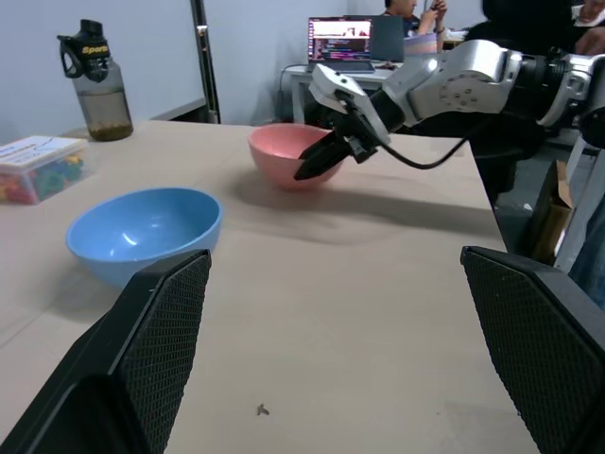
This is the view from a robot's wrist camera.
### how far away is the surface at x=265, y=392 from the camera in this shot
Estimated at 10.4 inches.

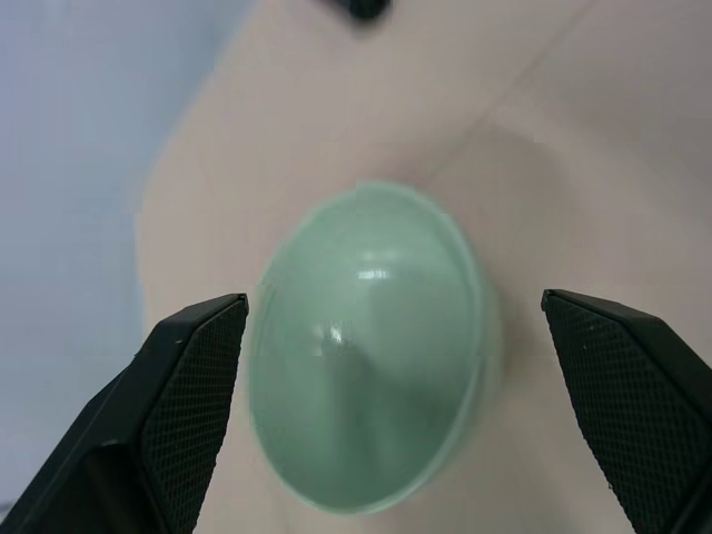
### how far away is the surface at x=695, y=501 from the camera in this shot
Estimated at 2.4 inches.

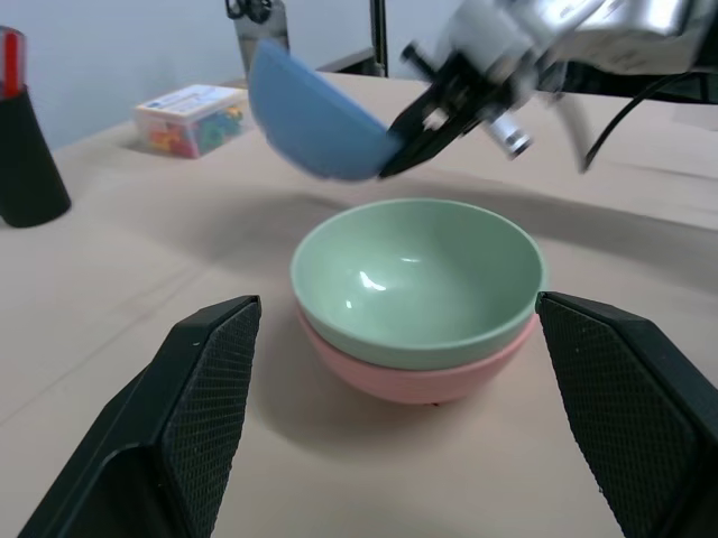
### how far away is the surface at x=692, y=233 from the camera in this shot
Estimated at 14.9 inches.

